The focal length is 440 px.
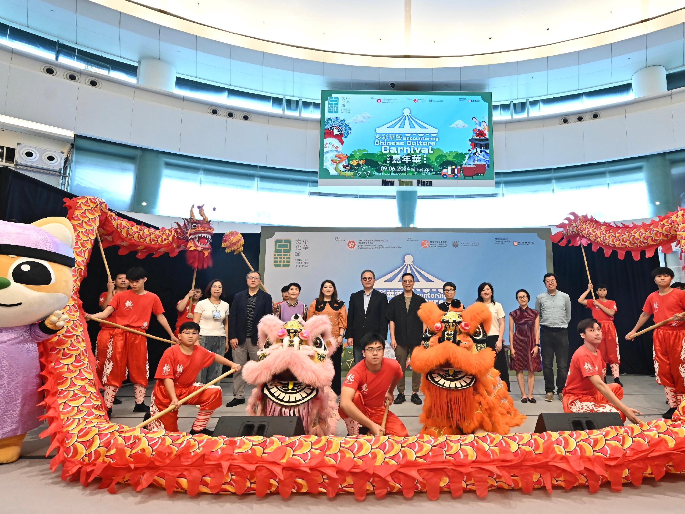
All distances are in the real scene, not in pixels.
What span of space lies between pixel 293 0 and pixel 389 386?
8.48 metres

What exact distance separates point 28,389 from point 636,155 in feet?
33.6

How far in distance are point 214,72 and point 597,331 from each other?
967 centimetres

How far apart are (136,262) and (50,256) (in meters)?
4.14

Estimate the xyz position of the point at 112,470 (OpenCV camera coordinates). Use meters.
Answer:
(-1.16, 1.10, 2.51)

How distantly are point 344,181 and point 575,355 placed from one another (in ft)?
20.6

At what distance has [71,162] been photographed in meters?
9.38

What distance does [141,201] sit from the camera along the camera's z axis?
967 centimetres

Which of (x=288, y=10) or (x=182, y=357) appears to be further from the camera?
(x=288, y=10)

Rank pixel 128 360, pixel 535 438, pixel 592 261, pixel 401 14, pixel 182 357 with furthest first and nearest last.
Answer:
1. pixel 401 14
2. pixel 592 261
3. pixel 128 360
4. pixel 182 357
5. pixel 535 438

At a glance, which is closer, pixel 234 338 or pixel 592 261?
pixel 234 338

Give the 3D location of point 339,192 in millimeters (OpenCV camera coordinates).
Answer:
(6, -1490, 10274)

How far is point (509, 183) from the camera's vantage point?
9761 mm

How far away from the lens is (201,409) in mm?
3546

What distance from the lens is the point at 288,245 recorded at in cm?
710

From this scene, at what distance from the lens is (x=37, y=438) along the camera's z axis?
381 cm

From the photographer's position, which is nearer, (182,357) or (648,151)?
(182,357)

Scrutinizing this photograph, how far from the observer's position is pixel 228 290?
7.93 metres

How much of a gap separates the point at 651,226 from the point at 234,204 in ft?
27.5

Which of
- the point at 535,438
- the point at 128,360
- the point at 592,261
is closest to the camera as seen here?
the point at 535,438

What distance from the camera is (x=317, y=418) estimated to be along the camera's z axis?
10.3ft

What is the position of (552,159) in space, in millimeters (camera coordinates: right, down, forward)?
(4742, -2202, 9222)

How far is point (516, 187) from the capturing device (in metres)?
9.70
